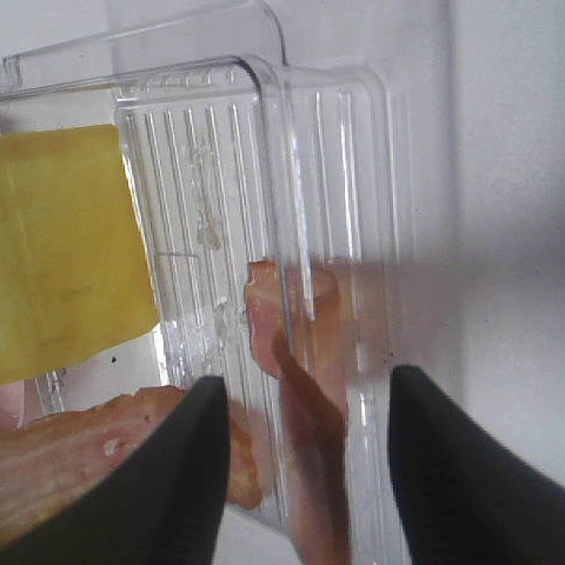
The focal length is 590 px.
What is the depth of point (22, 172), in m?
0.206
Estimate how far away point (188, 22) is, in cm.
19.7
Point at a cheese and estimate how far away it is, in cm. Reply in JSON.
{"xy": [37, 283], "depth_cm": 21.3}
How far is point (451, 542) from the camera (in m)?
0.081
